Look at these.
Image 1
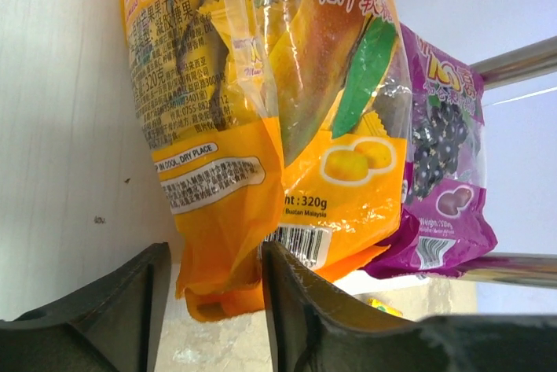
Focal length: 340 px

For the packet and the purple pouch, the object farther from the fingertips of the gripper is the purple pouch.
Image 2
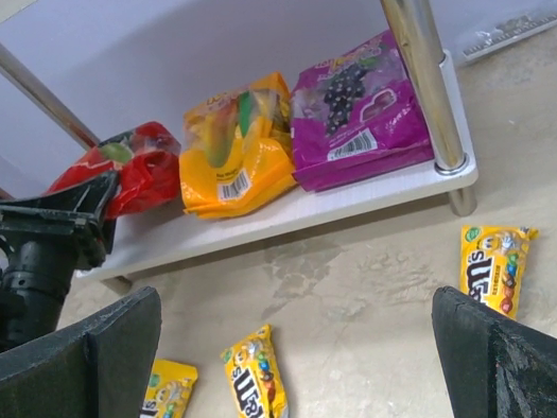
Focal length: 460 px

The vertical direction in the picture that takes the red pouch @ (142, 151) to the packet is down.
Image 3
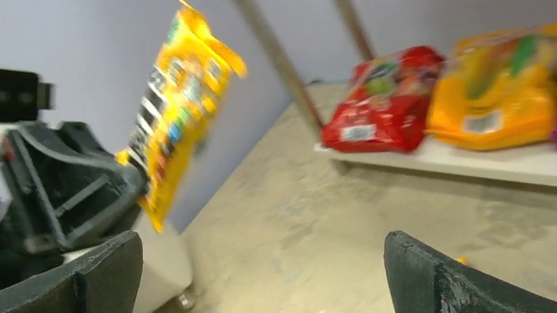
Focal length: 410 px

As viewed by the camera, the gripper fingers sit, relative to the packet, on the right.
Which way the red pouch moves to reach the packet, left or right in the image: left.
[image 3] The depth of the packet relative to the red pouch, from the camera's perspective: closer.
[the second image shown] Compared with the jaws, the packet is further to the right in the image.
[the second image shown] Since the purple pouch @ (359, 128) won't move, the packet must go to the left in the image to meet it.
